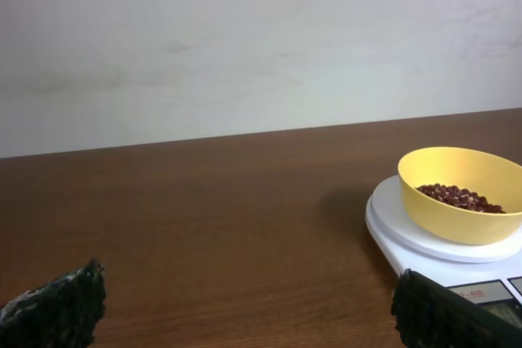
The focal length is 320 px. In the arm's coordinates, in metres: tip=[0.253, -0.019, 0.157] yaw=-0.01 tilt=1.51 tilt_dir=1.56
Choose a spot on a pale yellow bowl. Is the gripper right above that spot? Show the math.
Pale yellow bowl: pixel (472, 169)
Where the gripper would land: below the image
Gap right in the image ≈ 0.230 m
Gap up in the image ≈ 0.230 m
Image right, in the arm's axes = (cos(yaw), sin(yaw)) = (cos(-0.01), sin(-0.01)) = (1.000, -0.010)
Image up, in the arm's axes = (-sin(yaw), cos(yaw)) = (0.010, 1.000)
Move = gap right * image right + gap up * image up = 0.230 * (1.000, -0.010) + 0.230 * (0.010, 1.000) = (0.232, 0.228) m
Goal = tip + move = (0.253, -0.019) + (0.232, 0.228) = (0.485, 0.209) m
Length of the move = sqrt(0.232^2 + 0.228^2) = 0.325 m
Lined up (within 0.02 m)? 0.325 >= 0.02, so no
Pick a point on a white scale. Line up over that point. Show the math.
White scale: pixel (504, 274)
Where the gripper would land: below the image
Gap right in the image ≈ 0.209 m
Gap up in the image ≈ 0.126 m
Image right, in the arm's axes = (cos(yaw), sin(yaw)) = (cos(-0.01), sin(-0.01)) = (1.000, -0.010)
Image up, in the arm's axes = (-sin(yaw), cos(yaw)) = (0.010, 1.000)
Move = gap right * image right + gap up * image up = 0.209 * (1.000, -0.010) + 0.126 * (0.010, 1.000) = (0.210, 0.124) m
Goal = tip + move = (0.253, -0.019) + (0.210, 0.124) = (0.463, 0.105) m
Length of the move = sqrt(0.210^2 + 0.124^2) = 0.244 m
Lined up before moving (within 0.02 m)? 0.244 >= 0.02, so no
